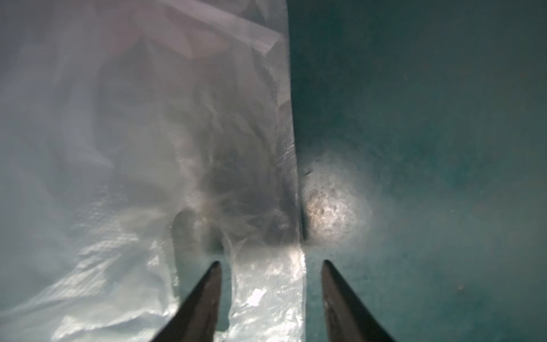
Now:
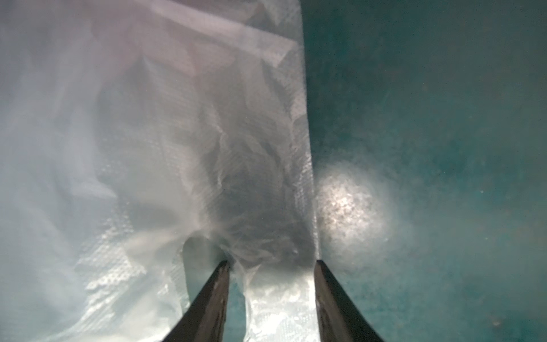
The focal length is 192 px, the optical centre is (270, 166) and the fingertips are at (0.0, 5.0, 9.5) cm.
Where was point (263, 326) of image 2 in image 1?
[248, 300]
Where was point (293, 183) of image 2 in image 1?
[278, 163]
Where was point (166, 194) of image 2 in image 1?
[160, 169]
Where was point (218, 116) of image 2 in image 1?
[212, 98]
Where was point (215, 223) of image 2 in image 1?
[206, 198]
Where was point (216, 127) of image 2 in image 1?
[209, 107]
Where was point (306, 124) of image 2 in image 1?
[290, 109]
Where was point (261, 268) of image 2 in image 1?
[247, 241]
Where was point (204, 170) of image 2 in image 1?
[197, 148]
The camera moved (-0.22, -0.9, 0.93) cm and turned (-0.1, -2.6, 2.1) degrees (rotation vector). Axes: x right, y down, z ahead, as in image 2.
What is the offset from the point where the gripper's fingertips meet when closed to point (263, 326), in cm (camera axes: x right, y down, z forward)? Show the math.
Match in image 1: (248, 300)
Lens distortion: small
With the camera's turn undone = (248, 300) rotated by (0.1, 2.6, -2.1) degrees = (262, 300)
Shift in y = 300 - 326 = -26 px
Pixels from centre = 300 - 166 = 134 px
Depth = (focal length · move down - pixels from centre · move ahead) / shift = (192 · (-0.9) - 134 · 0.93) / (-26) = (-172.8 - 124.62) / (-26) = -297.42 / (-26) = 11.4 cm
Right of the camera ≈ -0.4 cm
Down from the camera ≈ 8.9 cm
From the fingertips = (right, down, depth) - fingertips = (-0.4, 8.9, 11.4) - (0.0, 5.0, 9.5) = (-0.4, 3.9, 1.9) cm
Would the fingertips close on that exact spot? no
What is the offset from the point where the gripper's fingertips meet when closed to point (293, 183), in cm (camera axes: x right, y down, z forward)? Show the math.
Match in image 1: (278, 163)
Lens distortion: small, but non-square pixels can throw off triangulation
Depth ≈ 8.5 cm
Right of the camera = (x - centre x) · depth / focal length = (293 - 270) · 8.5 / 192 = 1.0 cm
Down from the camera = (y - centre y) · depth / focal length = (183 - 166) · 8.5 / 192 = 0.8 cm
From the fingertips = (right, down, depth) - fingertips = (1.0, 0.8, 8.5) - (0.0, 5.0, 9.5) = (1.0, -4.2, -1.0) cm
Would the fingertips close on that exact spot? no
